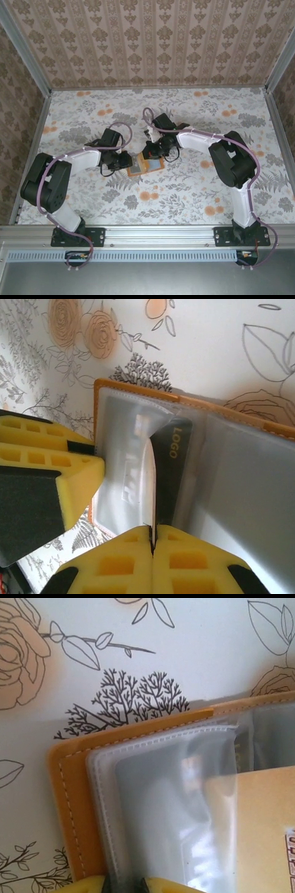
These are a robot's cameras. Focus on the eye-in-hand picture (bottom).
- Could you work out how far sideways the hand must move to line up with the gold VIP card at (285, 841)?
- right by 0.056m
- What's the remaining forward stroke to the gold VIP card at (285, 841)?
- about 0.014m
